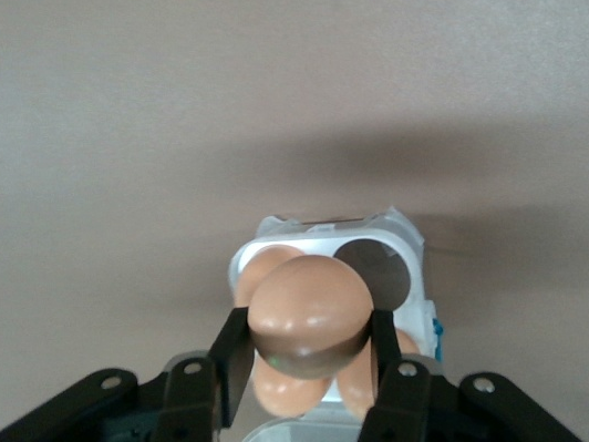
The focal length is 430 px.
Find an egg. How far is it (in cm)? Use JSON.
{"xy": [311, 306], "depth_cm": 13.8}
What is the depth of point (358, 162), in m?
0.236
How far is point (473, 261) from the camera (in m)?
0.230
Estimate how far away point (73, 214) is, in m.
0.297
